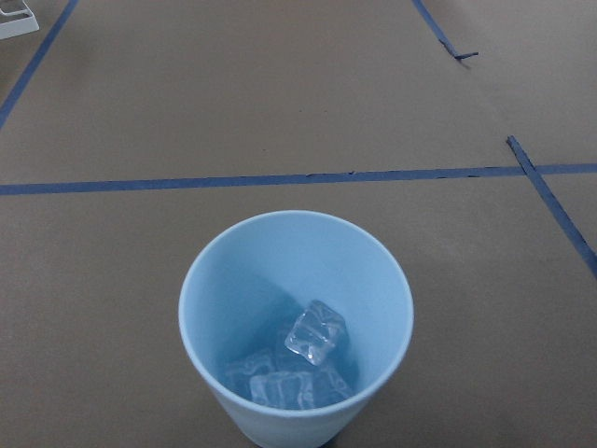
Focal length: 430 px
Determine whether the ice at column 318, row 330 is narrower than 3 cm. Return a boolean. true
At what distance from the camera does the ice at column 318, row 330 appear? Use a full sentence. From the viewpoint of this photo, the ice at column 318, row 330 is 18.8 cm away.
